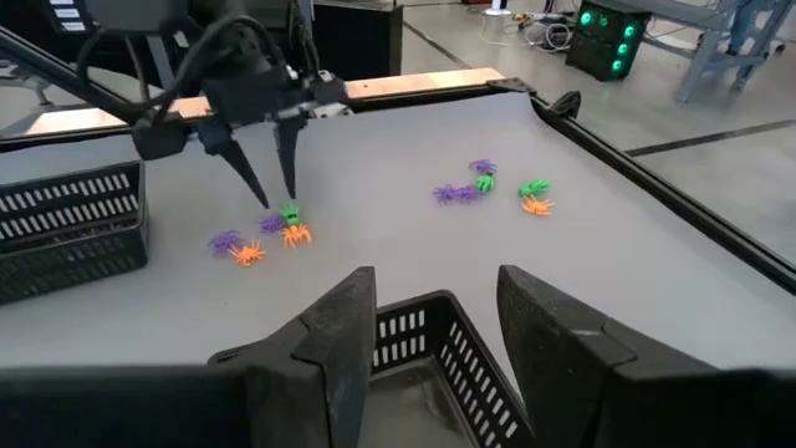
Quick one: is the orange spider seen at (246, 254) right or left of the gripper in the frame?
left
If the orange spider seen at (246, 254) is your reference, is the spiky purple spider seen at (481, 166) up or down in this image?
up
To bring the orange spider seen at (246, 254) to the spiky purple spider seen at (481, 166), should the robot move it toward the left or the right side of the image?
right
